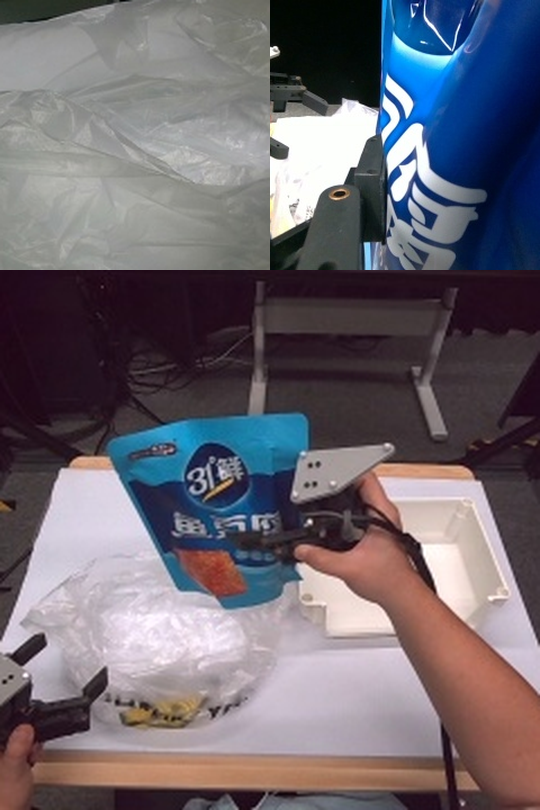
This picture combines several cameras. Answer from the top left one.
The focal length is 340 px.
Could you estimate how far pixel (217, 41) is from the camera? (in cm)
32 cm.
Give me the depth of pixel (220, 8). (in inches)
12 in.
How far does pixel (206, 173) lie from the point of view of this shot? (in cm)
23 cm.
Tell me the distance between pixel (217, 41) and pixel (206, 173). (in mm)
140 mm.
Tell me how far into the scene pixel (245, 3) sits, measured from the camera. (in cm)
38 cm.
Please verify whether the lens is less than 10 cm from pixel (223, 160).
No.
